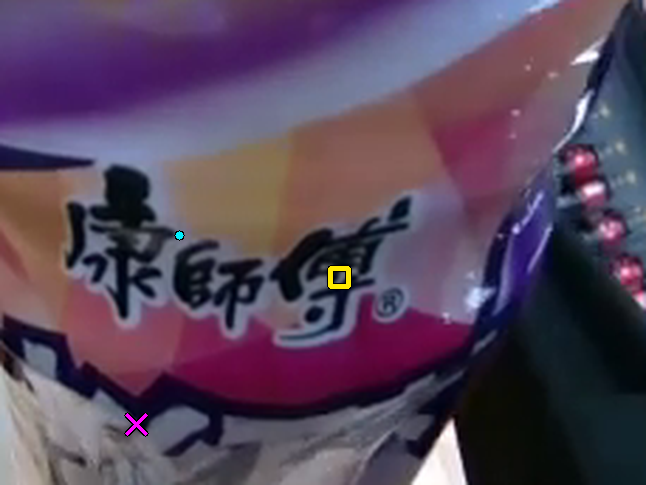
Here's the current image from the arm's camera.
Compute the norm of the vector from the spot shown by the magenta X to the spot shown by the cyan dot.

22 mm

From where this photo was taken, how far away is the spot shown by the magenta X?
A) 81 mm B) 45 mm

A)

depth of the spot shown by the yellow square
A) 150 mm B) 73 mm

B)

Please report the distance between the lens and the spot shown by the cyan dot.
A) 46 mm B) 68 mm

B)

